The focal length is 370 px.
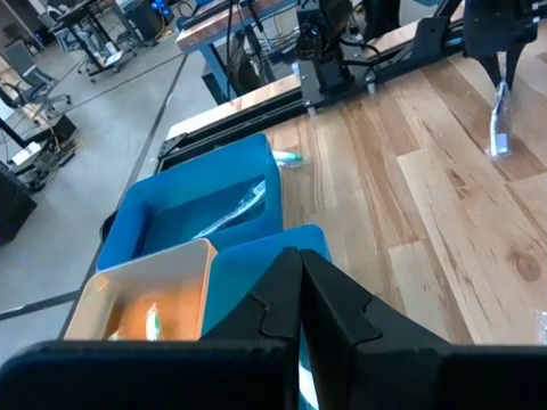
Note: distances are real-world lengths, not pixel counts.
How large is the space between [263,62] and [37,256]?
7.010 ft

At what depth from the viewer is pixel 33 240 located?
2822 mm

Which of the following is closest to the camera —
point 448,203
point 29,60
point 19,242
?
point 448,203

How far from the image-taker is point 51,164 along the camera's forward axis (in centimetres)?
383.7

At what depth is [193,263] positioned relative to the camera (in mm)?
457

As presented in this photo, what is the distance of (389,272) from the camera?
1.232 ft

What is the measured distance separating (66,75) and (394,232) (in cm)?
643.3

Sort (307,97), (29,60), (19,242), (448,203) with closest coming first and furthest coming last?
(448,203), (307,97), (19,242), (29,60)

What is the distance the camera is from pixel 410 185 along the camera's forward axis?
0.446m

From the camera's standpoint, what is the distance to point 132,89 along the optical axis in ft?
14.844

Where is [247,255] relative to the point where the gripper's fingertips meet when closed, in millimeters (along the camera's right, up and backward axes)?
(-36, -35, -291)

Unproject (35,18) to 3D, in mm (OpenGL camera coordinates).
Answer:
(-3420, 2681, -5196)

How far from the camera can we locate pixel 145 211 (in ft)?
2.035

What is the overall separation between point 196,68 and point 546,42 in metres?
3.929

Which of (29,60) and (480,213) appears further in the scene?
(29,60)

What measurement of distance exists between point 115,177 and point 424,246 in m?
3.008

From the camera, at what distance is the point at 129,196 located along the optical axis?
1.966 ft

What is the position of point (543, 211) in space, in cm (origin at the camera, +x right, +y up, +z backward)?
(25.6, -0.6, -35.2)

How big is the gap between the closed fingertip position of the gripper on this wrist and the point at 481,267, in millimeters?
295

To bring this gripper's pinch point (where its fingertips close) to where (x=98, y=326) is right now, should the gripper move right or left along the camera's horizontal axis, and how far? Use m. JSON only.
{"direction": "left", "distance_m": 0.233}

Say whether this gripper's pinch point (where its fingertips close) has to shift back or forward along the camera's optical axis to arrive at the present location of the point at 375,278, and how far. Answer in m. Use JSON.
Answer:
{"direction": "forward", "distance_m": 0.268}

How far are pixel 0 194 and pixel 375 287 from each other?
3576 millimetres

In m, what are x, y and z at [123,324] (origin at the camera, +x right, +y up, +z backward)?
(-0.198, -0.158, -0.480)

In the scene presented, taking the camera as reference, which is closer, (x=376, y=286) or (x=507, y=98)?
(x=376, y=286)

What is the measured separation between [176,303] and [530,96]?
1.706ft

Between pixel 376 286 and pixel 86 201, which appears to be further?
pixel 86 201

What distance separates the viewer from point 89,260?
7.534ft
